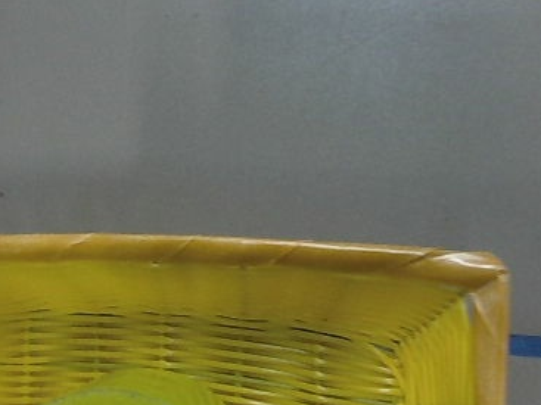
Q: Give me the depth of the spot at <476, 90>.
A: 341 millimeters.
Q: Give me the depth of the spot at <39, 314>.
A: 333 millimeters.
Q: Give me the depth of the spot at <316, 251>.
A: 267 millimeters.
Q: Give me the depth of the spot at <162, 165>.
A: 352 millimeters.
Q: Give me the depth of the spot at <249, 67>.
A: 353 millimeters.
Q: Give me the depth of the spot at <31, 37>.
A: 367 millimeters.
